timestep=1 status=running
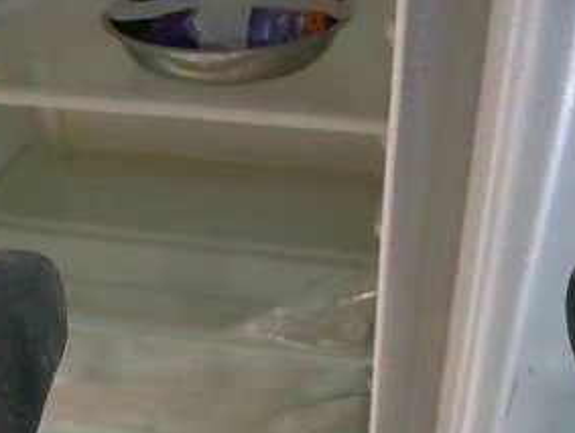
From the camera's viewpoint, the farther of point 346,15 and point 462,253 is point 346,15.
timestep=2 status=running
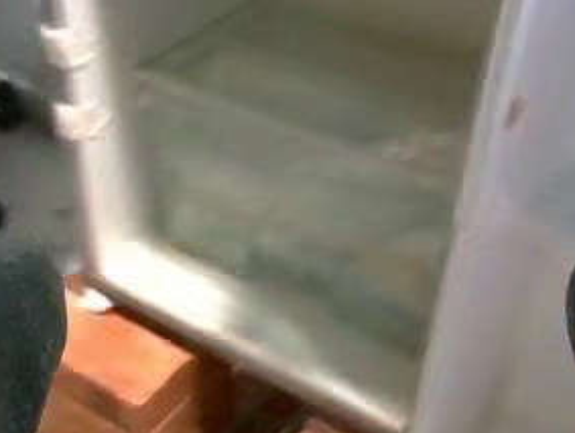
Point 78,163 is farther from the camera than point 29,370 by 721mm.
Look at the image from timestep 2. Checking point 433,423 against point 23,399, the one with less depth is point 23,399.
